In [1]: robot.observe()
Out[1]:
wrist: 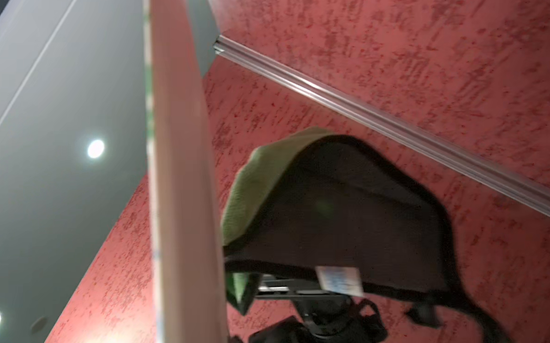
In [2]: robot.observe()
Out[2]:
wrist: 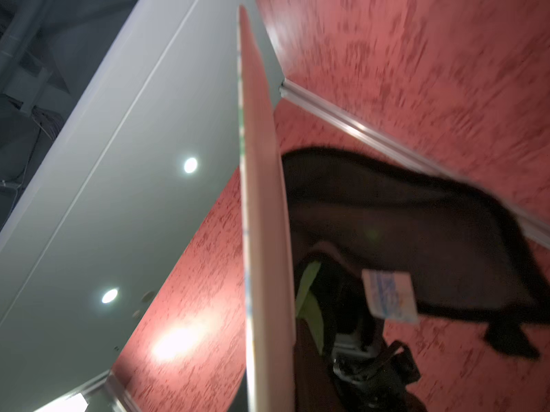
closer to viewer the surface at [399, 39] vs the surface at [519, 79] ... The surface at [519, 79]
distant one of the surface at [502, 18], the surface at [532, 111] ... The surface at [532, 111]
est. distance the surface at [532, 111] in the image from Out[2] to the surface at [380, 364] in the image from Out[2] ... 0.36 m
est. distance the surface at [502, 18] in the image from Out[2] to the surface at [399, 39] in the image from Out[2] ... 0.12 m
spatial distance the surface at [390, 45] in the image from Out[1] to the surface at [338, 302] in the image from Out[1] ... 0.42 m
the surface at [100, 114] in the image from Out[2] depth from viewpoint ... 1.39 m
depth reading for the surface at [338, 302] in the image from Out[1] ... 0.31 m
